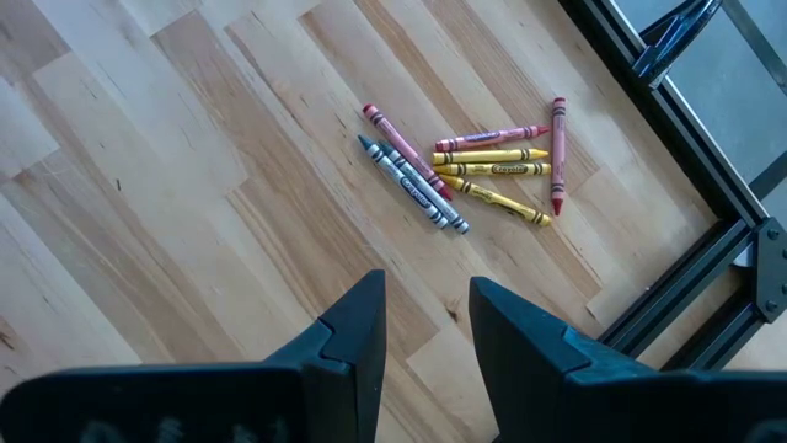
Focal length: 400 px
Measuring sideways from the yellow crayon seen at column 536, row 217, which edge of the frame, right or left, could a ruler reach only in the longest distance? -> Left.
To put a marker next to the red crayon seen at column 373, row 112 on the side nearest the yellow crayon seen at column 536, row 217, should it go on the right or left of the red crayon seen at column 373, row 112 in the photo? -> Right.
